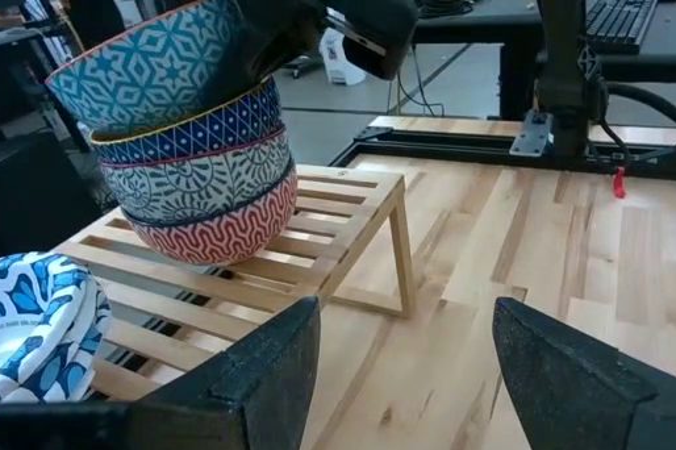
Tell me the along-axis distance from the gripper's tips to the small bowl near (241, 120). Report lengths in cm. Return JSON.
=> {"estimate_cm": 15.1}
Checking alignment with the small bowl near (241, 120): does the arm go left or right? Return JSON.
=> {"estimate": "left"}
